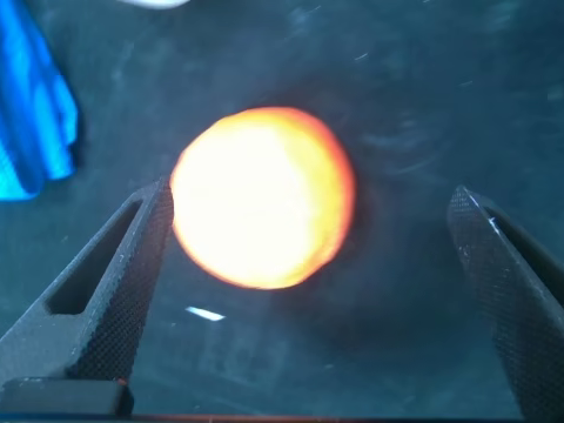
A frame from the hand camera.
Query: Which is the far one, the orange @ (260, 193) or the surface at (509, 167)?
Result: surface at (509, 167)
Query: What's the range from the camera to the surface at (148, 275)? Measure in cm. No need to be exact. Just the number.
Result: 10
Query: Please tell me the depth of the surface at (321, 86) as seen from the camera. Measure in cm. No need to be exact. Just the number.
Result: 17
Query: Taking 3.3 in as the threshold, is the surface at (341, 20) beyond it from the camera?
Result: Yes.
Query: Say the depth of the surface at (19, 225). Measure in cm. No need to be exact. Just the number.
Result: 22
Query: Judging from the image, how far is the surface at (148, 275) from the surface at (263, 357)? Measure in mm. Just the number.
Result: 150
